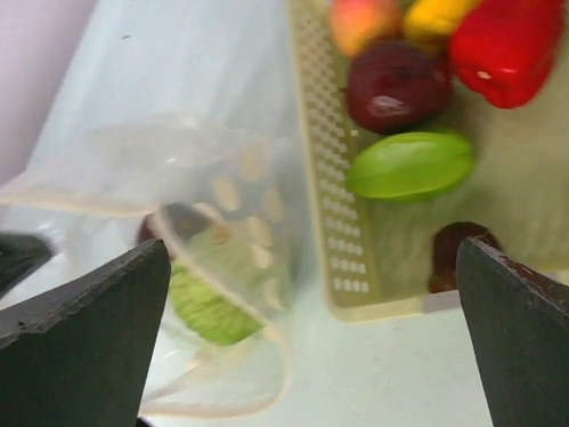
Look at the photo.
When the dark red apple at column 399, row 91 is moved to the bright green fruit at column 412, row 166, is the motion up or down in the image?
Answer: down
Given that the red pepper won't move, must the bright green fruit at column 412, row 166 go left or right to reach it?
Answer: right
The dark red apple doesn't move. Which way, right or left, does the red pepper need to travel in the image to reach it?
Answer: left
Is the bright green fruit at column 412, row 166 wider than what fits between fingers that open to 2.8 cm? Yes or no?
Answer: yes
